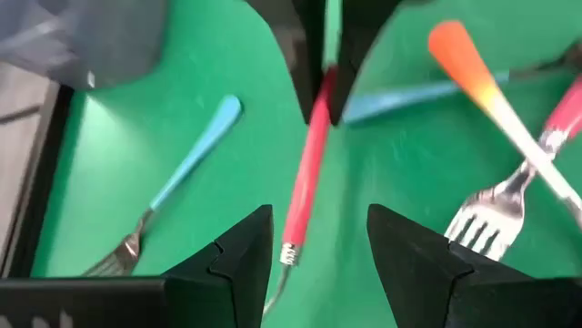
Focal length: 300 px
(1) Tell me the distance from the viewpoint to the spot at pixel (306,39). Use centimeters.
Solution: The photo places the spot at pixel (306,39) at a depth of 12.0 cm.
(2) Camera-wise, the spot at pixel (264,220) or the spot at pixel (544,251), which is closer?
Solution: Of the spot at pixel (264,220) and the spot at pixel (544,251), nearest the camera position is the spot at pixel (264,220).
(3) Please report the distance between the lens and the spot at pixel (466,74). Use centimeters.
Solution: From the look of it, the spot at pixel (466,74) is 16.3 cm from the camera.
